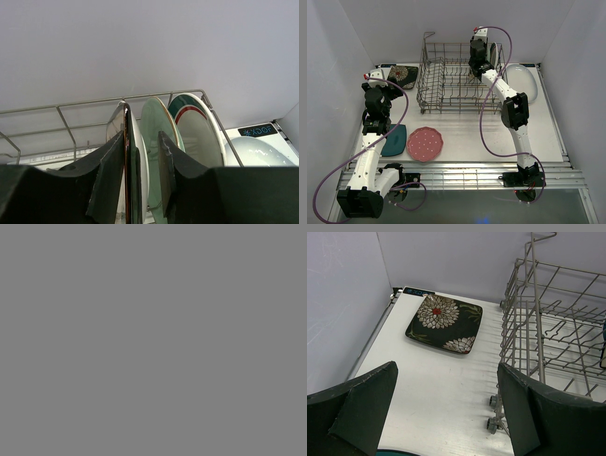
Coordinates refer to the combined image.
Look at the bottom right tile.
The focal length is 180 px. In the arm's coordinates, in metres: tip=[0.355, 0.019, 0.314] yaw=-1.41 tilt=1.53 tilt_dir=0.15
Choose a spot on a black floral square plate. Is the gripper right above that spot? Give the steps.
Black floral square plate: at (444, 323)
Going straight down, the gripper lands at: (437, 437)
Gap right in the image ~ 0.002 m
Gap up in the image ~ 0.314 m
Image right, in the arm's axes = (cos(yaw), sin(yaw)) = (cos(-1.41), sin(-1.41)) = (0.160, -0.987)
Image up, in the arm's axes = (-sin(yaw), cos(yaw)) = (0.987, 0.160)
Move = gap right * image right + gap up * image up = 0.002 * (0.160, -0.987) + 0.314 * (0.987, 0.160) = (0.310, 0.048) m
Target = tip + move = (0.355, 0.019) + (0.310, 0.048) = (0.665, 0.067) m
Length of the move = sqrt(0.310**2 + 0.048**2) = 0.314 m
Lined up (within 0.02 m)? 0.314 >= 0.02, so no
